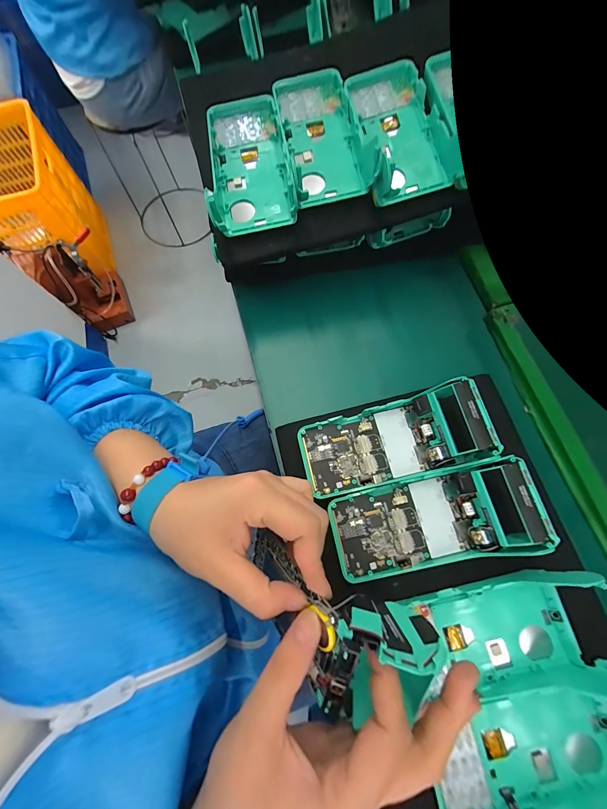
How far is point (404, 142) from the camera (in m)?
0.281
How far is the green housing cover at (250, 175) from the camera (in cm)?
31.3
